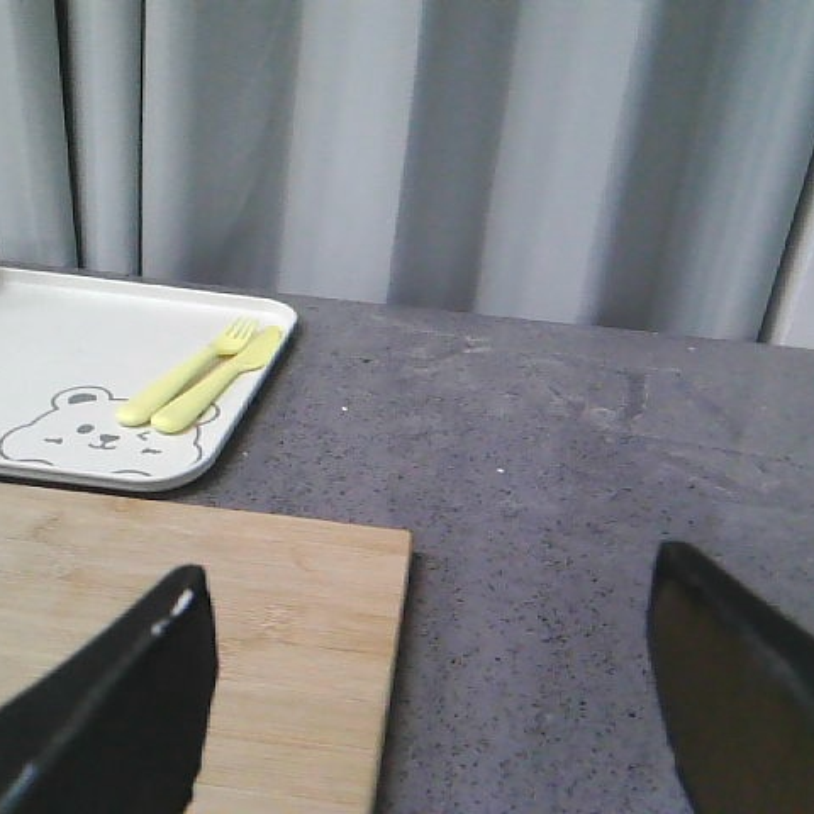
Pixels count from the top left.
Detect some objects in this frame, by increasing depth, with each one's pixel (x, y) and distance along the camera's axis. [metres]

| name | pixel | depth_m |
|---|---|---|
| yellow fork | [138, 411] | 0.515 |
| yellow spoon | [185, 409] | 0.524 |

